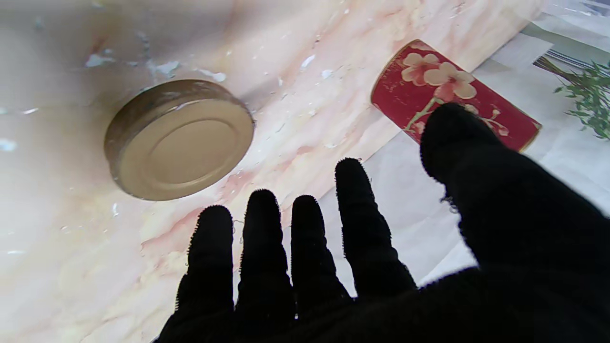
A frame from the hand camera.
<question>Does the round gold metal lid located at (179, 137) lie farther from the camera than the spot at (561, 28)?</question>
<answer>no</answer>
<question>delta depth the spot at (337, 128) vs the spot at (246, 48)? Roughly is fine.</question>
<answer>18 centimetres</answer>
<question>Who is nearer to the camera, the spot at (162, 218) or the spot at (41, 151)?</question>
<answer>the spot at (41, 151)</answer>
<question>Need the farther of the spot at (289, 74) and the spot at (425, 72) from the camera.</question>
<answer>the spot at (425, 72)</answer>
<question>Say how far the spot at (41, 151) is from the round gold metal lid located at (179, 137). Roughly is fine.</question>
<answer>6 centimetres</answer>
